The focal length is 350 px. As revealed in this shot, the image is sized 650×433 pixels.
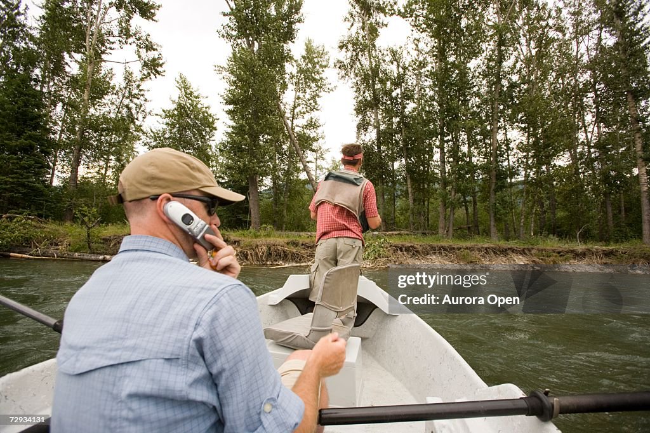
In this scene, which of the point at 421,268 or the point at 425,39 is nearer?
the point at 421,268

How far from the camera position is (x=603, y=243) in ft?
51.9

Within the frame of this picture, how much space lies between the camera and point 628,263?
13.1 m

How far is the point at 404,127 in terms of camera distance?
18.8 m

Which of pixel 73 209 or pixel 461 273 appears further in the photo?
pixel 73 209

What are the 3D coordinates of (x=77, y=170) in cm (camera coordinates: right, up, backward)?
(-1248, 232, -1772)

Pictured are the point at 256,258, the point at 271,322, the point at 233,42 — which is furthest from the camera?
the point at 233,42

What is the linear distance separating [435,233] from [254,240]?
10258 millimetres

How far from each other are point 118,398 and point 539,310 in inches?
328

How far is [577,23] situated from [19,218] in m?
26.9

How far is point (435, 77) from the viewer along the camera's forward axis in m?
16.1

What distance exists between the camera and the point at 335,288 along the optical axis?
2344mm

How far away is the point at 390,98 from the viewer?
18.5 metres

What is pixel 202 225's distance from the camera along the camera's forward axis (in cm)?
94

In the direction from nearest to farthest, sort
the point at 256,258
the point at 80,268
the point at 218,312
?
the point at 218,312 < the point at 80,268 < the point at 256,258

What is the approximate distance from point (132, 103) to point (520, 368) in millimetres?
21747

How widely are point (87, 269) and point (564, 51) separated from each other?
79.7 ft

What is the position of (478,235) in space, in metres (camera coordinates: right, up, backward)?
(7.61, -0.96, -17.42)

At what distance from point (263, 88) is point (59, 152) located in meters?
13.9

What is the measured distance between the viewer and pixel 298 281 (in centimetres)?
362

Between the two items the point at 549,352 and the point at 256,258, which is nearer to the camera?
the point at 549,352

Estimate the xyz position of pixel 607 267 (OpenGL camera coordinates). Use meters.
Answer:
(10.41, -1.88, -12.92)

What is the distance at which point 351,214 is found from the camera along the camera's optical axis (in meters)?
2.84
